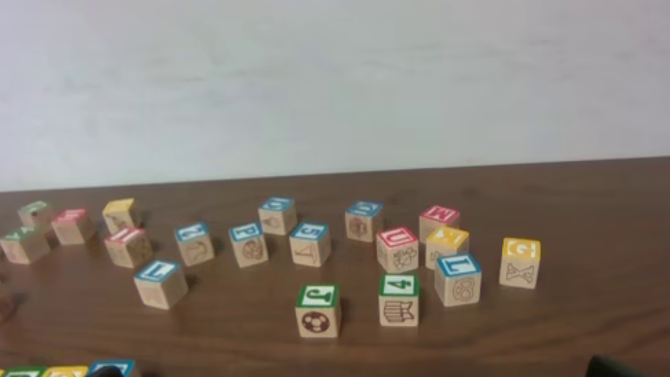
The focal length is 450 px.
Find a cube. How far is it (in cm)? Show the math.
Position in the image: (318, 306)
Opposite edges: (318, 285), (318, 337)
Apparent size = 337 − 285 = 52 px
Physical size ≈ 4.0 cm
Depth = focal length × physical size / apparent size = 450 × 4.0 / 52 = 34.6 cm
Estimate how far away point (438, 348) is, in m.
0.330
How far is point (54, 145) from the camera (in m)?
0.632
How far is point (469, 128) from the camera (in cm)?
59.0
